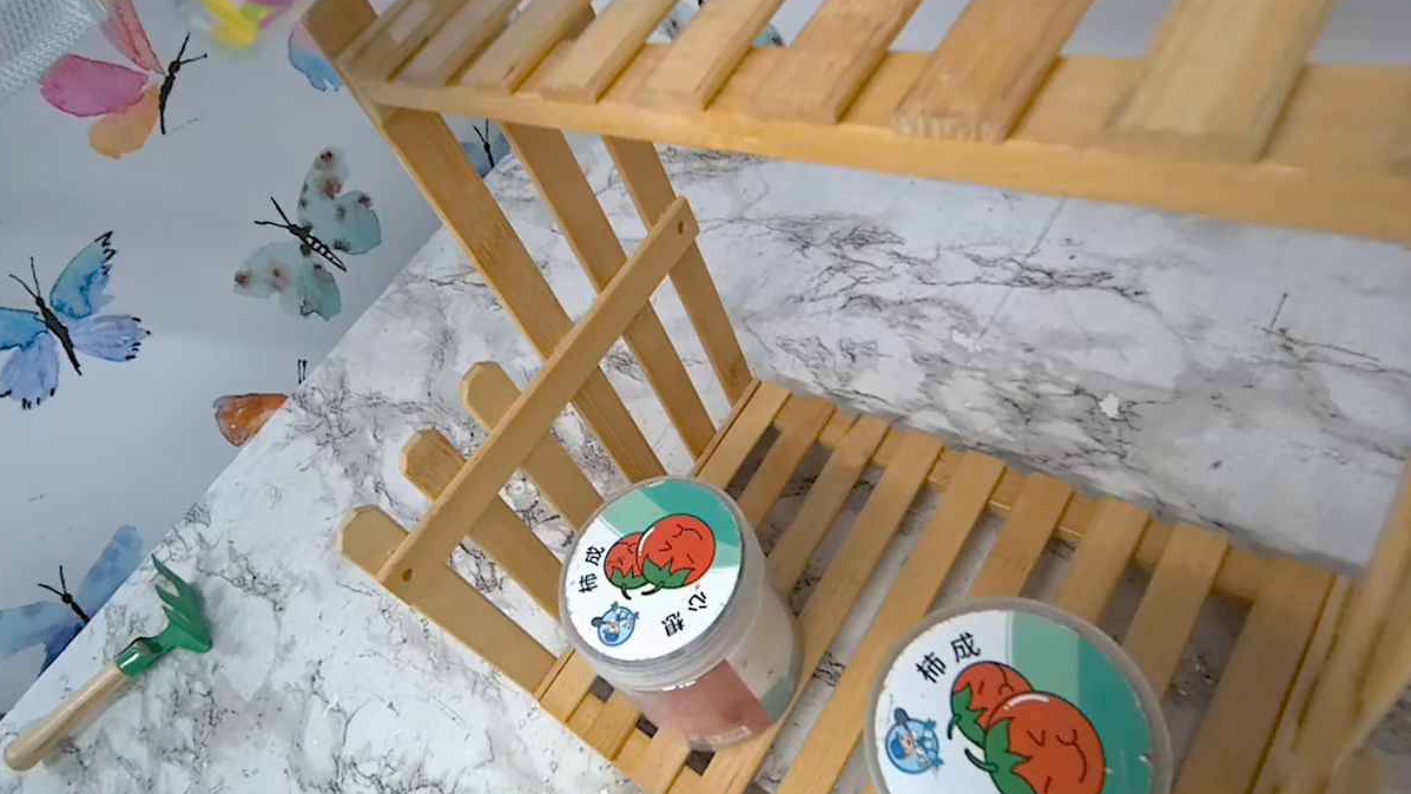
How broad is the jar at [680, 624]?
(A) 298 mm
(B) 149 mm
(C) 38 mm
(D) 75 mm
(D) 75 mm

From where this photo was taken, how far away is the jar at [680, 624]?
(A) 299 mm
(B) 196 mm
(A) 299 mm

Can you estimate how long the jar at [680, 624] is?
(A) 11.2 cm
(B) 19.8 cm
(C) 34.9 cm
(A) 11.2 cm

